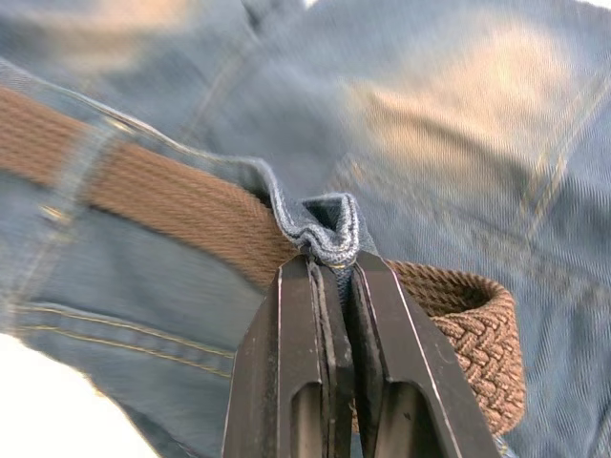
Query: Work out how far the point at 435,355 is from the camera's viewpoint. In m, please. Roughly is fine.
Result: It's 0.06 m away.
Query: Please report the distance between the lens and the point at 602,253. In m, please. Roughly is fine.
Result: That's 0.15 m.
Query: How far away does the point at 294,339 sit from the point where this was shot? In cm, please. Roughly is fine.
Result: It's roughly 6 cm from the lens.
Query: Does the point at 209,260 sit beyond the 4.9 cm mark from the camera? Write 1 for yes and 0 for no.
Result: 1
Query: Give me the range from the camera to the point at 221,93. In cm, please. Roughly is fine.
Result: Looks like 21 cm.
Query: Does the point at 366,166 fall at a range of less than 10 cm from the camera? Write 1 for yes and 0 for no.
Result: 0
